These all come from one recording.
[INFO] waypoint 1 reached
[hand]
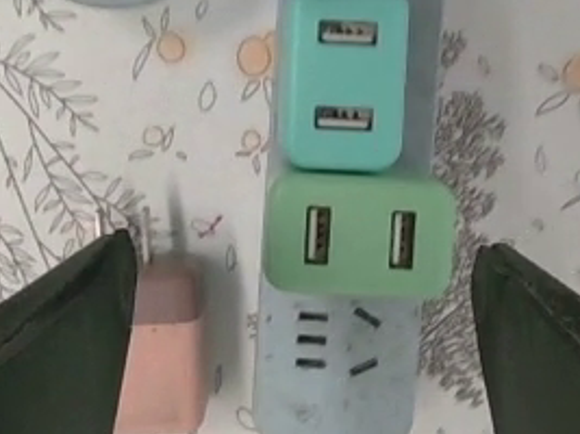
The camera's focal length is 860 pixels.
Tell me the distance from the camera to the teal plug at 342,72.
~180 millimetres
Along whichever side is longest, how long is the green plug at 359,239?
~40 millimetres
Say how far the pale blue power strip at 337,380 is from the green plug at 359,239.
~62 millimetres
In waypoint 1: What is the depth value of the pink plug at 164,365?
~227 millimetres
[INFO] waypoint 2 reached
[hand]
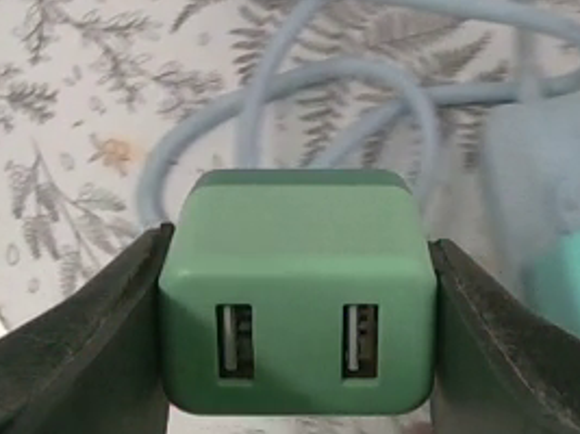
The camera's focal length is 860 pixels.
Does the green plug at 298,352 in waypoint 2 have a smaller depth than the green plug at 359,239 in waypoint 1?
yes
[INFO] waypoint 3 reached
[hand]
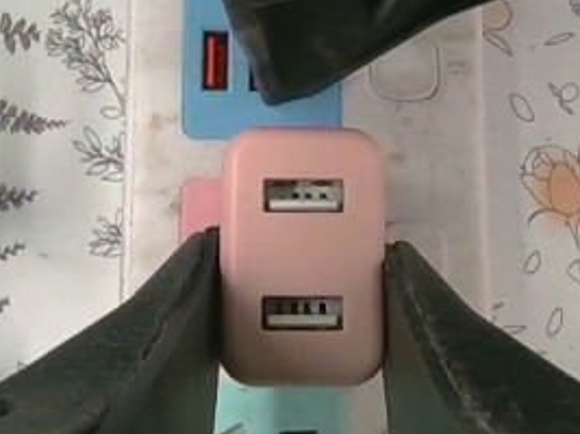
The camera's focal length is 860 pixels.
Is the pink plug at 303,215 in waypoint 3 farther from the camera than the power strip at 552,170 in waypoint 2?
no
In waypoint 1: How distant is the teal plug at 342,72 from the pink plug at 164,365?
~99 millimetres
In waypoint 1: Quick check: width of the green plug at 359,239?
~26 millimetres
